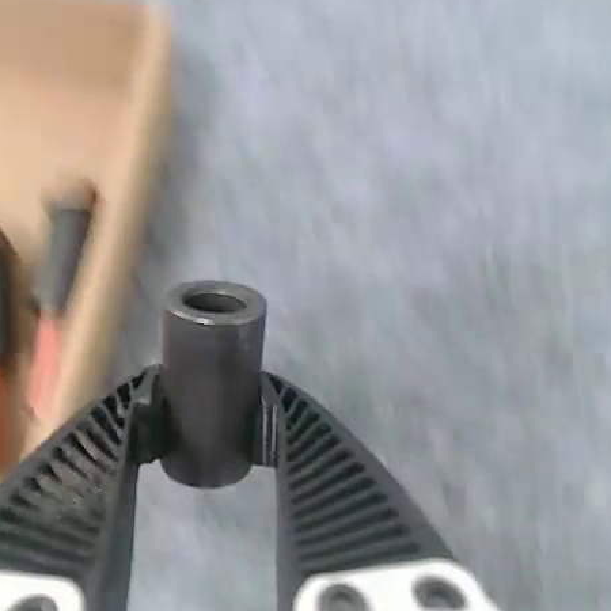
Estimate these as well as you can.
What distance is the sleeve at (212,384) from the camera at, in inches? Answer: Depth: 4.3 in.
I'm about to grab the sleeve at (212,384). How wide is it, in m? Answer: I'd put it at 0.018 m.
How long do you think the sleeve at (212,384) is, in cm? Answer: Roughly 4.0 cm at its longest.
